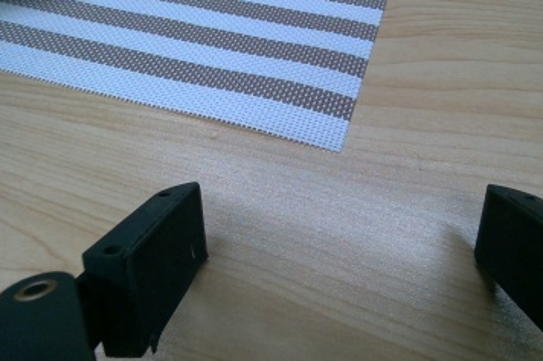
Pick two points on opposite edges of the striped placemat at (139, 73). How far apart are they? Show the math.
Physical size ≈ 14.6 cm
Opposite edges: (12, 73), (363, 73)
Apparent size = 363 − 12 = 351 px
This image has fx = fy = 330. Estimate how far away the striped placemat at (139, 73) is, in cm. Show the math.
Distance from the camera = focal length × physical size / apparent size = 330 × 14.6 / 351 = 13.7 cm
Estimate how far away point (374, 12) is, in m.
0.155
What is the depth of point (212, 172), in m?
0.114
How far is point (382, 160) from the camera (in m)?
0.116
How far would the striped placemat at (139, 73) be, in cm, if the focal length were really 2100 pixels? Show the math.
Distance from the camera = focal length × physical size / apparent size = 2100 × 14.6 / 351 = 87.4 cm
